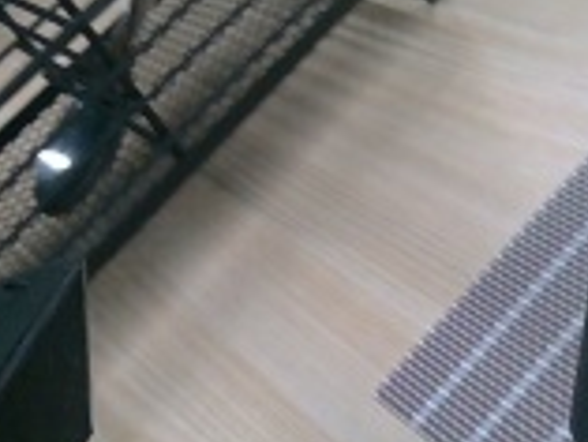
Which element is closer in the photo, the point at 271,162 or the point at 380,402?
the point at 380,402

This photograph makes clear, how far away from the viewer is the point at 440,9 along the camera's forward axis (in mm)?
256

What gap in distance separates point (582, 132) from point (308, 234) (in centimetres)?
7.4

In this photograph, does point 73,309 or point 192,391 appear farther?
point 192,391

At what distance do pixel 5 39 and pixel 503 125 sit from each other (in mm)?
248

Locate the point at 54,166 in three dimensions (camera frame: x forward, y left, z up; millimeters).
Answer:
(226, 67, 15)

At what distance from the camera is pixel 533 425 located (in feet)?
0.55

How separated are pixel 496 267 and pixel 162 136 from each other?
0.09 metres

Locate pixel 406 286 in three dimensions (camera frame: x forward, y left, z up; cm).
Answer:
(19.9, -2.7, -1.6)

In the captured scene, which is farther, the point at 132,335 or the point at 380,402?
the point at 132,335

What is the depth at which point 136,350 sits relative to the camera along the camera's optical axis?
0.22m

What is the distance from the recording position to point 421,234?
0.21m

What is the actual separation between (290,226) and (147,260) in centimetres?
4.6

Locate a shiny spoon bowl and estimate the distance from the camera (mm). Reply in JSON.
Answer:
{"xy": [69, 162], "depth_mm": 224}

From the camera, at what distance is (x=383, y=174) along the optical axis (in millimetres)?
224

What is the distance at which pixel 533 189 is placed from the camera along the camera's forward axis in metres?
0.20

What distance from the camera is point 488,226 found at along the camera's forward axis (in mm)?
200

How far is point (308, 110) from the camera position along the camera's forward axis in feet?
0.83
